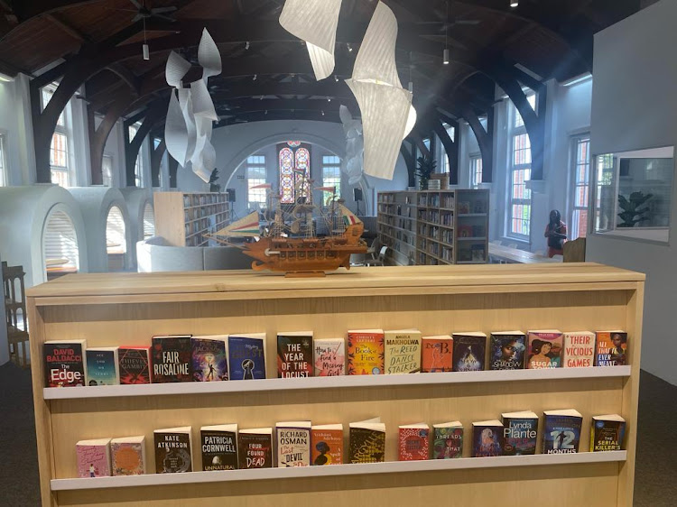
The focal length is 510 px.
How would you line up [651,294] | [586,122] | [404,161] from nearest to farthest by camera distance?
1. [651,294]
2. [586,122]
3. [404,161]

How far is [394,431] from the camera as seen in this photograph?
220 centimetres

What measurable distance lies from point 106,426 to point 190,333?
52 centimetres

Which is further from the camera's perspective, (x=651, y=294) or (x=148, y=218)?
(x=148, y=218)

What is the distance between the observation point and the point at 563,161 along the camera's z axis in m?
9.45

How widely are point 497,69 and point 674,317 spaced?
670cm

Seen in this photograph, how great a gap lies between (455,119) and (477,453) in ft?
45.7

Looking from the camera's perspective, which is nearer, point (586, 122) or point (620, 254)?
point (620, 254)

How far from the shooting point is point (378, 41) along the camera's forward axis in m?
2.18

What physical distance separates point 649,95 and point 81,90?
1188 cm

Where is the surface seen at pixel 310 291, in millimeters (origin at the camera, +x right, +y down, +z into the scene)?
(-115, 156, 2059)

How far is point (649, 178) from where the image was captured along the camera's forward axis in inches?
203

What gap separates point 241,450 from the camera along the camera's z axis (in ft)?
6.87

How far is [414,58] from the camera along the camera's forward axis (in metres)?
11.8

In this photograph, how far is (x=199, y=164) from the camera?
5.54 metres

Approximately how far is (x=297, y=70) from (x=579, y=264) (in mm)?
10562

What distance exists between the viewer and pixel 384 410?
7.16 feet

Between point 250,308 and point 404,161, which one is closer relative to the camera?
point 250,308

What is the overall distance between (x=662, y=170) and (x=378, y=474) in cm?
443

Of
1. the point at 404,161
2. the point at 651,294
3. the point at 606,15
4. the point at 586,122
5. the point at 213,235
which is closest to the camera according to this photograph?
the point at 213,235

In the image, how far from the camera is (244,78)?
1478 cm

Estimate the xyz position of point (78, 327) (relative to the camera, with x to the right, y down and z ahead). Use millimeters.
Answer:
(-1072, 308, 2094)

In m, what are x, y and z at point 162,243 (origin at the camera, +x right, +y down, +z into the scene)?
(-3.58, -0.21, 10.33)
